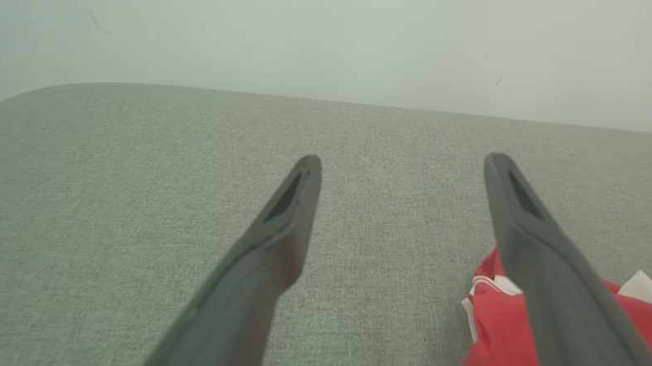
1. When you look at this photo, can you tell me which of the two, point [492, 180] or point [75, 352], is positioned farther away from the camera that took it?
point [75, 352]
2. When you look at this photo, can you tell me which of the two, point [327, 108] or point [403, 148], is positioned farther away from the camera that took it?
point [327, 108]
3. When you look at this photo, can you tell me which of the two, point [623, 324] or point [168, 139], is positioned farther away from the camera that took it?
point [168, 139]
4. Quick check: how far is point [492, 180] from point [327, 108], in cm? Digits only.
34.8
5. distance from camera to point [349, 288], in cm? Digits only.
22.9
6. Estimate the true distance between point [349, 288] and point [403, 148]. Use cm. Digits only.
16.6
